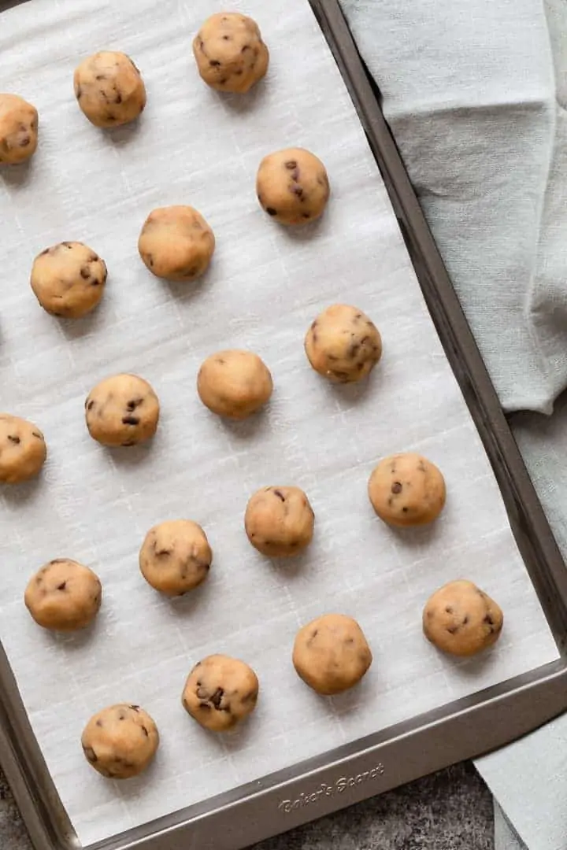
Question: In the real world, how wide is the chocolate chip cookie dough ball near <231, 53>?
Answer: roughly 3.4 cm

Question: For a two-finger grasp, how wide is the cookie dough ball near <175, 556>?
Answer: roughly 3.8 cm

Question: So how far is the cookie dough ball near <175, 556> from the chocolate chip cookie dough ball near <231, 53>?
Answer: roughly 25.1 cm

